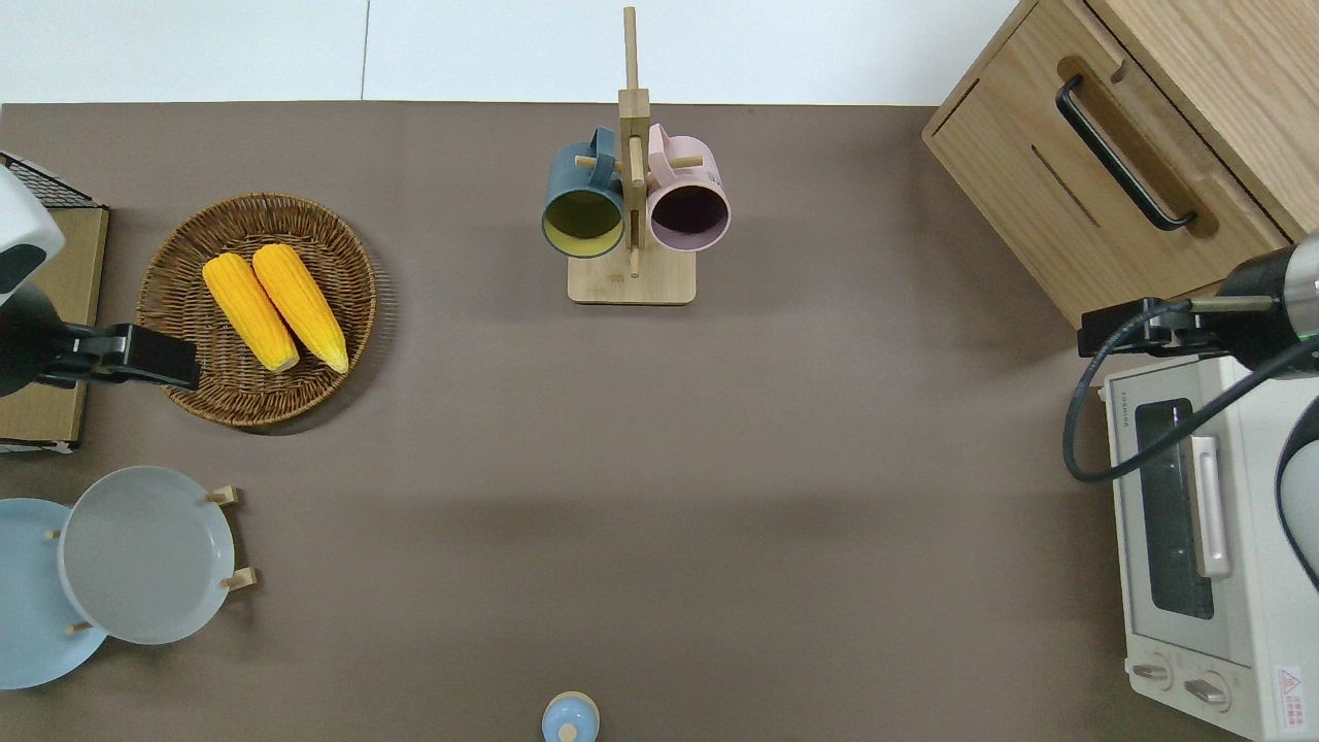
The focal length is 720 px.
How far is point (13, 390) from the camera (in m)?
0.406
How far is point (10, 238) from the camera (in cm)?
34.7
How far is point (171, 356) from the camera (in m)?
0.479
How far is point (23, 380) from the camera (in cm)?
40.5
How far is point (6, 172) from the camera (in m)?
0.362
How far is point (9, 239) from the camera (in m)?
0.347
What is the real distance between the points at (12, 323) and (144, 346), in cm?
6.6
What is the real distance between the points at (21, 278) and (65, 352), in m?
0.076
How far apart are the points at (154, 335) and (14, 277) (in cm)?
9.6
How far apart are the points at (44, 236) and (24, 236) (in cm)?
0.8
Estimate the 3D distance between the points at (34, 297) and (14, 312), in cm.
2.2
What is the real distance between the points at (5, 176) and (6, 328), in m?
0.081
